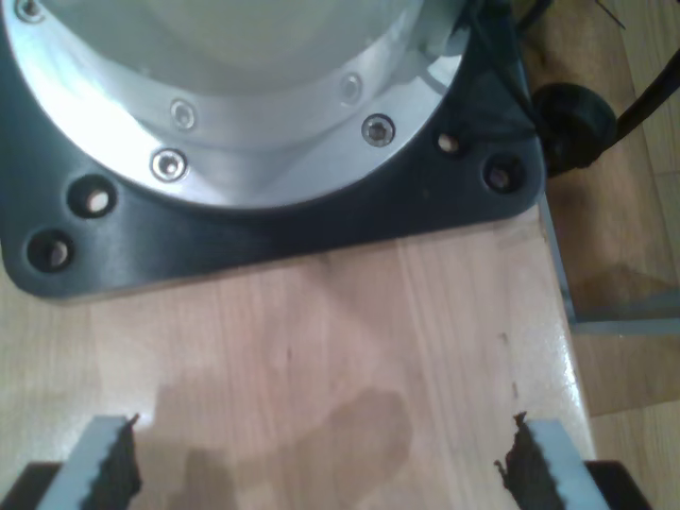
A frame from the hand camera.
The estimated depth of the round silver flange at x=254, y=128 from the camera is 11.7 centimetres.
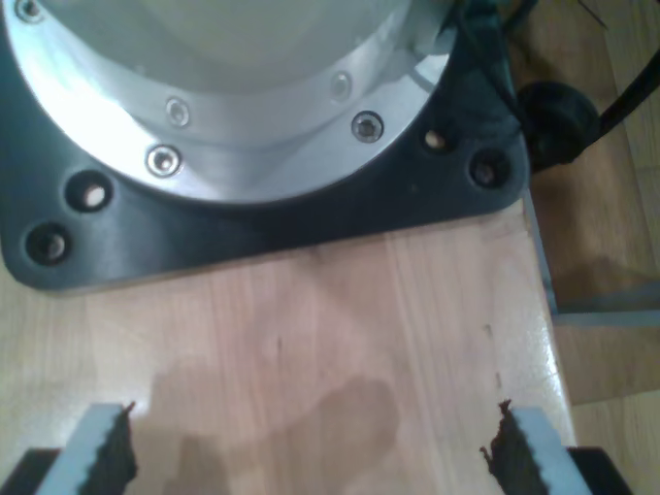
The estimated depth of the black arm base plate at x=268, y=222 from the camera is 16.0 centimetres.
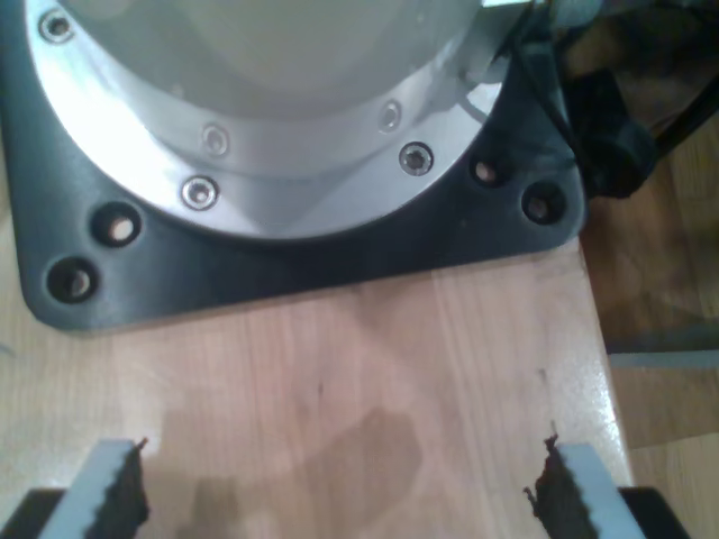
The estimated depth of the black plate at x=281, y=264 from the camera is 16.2 centimetres.
